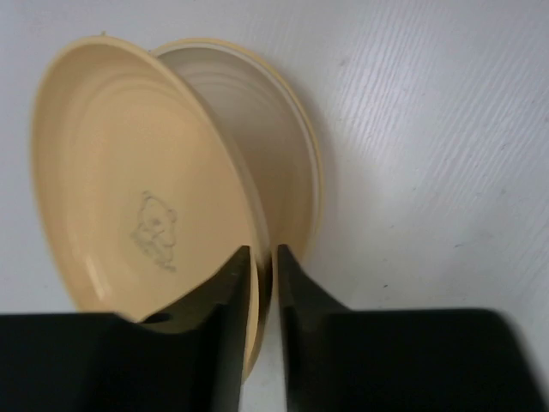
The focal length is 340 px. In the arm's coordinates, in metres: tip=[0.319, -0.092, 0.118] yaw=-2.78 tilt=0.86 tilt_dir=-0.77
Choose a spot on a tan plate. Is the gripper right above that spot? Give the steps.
Tan plate: at (147, 190)
Where the gripper would land: (264, 252)
Error right in the picture ≈ -0.088 m
Error up in the picture ≈ 0.025 m
Picture right, in the arm's axes = (cos(yaw), sin(yaw)) = (cos(-2.78), sin(-2.78)) = (-0.935, -0.354)
Picture up, in the arm's axes = (-sin(yaw), cos(yaw)) = (0.354, -0.935)
Move = error right × picture right + error up × picture up = -0.088 × (-0.935, -0.354) + 0.025 × (0.354, -0.935) = (0.091, 0.008) m
New position = tip + move = (0.319, -0.092) + (0.091, 0.008) = (0.410, -0.084) m
Length of the move = √(0.091² + 0.008²) = 0.091 m
Lined up (within 0.02 m)? 0.091 ≥ 0.02, so no
